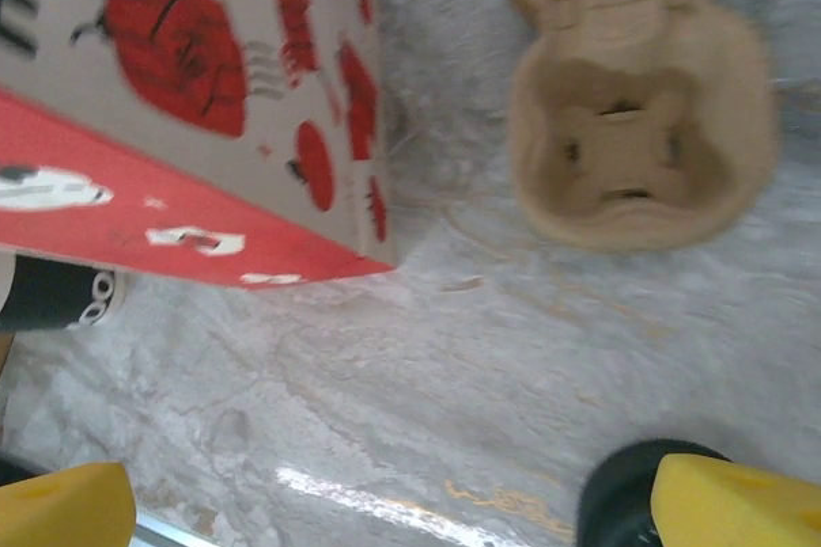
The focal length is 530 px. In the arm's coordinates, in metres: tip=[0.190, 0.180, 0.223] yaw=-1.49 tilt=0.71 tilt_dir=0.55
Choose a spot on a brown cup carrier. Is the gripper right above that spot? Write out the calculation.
Brown cup carrier: at (644, 144)
Spot straight below the gripper: (537, 411)
Gap right in the image ≈ 0.065 m
Gap up in the image ≈ 0.131 m
Image right, in the arm's axes = (cos(yaw), sin(yaw)) = (cos(-1.49), sin(-1.49)) = (0.081, -0.997)
Image up, in the arm's axes = (-sin(yaw), cos(yaw)) = (0.997, 0.081)
Move = gap right · image right + gap up · image up = 0.065 · (0.081, -0.997) + 0.131 · (0.997, 0.081) = (0.136, -0.054) m
Goal = tip + move = (0.190, 0.180) + (0.136, -0.054) = (0.326, 0.126) m
Length of the move = √(0.136² + (-0.054)²) = 0.146 m
Lined up (within 0.02 m)? 0.146 ≥ 0.02, so no
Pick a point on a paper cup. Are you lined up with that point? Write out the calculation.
Paper cup: at (3, 291)
Spot straight below the gripper: (537, 411)
Gap right in the image ≈ -0.283 m
Gap up in the image ≈ 0.074 m
Image right, in the arm's axes = (cos(yaw), sin(yaw)) = (cos(-1.49), sin(-1.49)) = (0.081, -0.997)
Image up, in the arm's axes = (-sin(yaw), cos(yaw)) = (0.997, 0.081)
Move = gap right · image right + gap up · image up = -0.283 · (0.081, -0.997) + 0.074 · (0.997, 0.081) = (0.051, 0.288) m
Goal = tip + move = (0.190, 0.180) + (0.051, 0.288) = (0.241, 0.468) m
Length of the move = √(0.051² + 0.288²) = 0.292 m
Lined up (within 0.02 m)? 0.292 ≥ 0.02, so no
